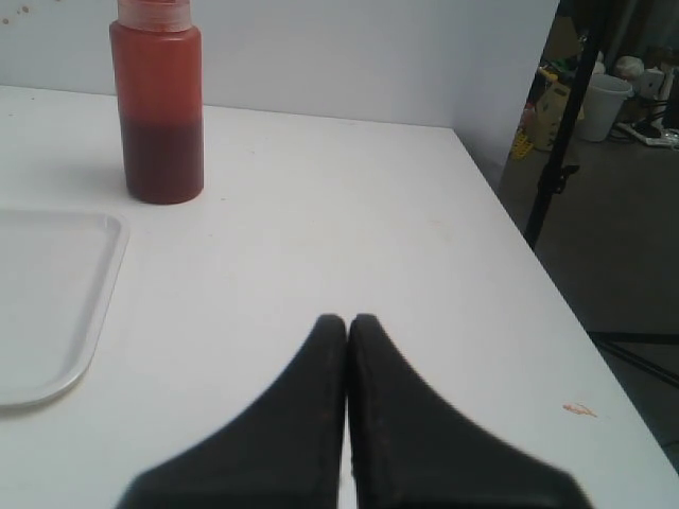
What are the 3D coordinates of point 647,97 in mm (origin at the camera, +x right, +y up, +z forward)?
(1989, 883, 3407)

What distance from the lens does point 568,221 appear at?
2229mm

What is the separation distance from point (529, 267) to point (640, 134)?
3.368 m

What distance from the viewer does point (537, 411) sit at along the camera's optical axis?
1.104ft

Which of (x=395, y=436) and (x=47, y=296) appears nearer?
(x=395, y=436)

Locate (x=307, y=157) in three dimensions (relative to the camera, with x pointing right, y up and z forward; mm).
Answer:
(-37, 87, 598)

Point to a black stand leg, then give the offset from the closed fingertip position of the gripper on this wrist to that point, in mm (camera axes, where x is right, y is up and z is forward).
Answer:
[562, 138], offset (343, 181, 691)

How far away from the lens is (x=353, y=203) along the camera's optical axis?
526 millimetres

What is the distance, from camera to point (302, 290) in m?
0.404

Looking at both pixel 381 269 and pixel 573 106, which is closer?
pixel 381 269

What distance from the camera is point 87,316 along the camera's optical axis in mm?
350

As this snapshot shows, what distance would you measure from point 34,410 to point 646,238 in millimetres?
2398

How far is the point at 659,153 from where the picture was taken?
308.1 cm

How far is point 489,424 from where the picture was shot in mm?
322

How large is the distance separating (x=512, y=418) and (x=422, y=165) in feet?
1.159

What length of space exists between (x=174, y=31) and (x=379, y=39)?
12.05 inches

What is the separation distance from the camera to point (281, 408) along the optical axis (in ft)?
0.249
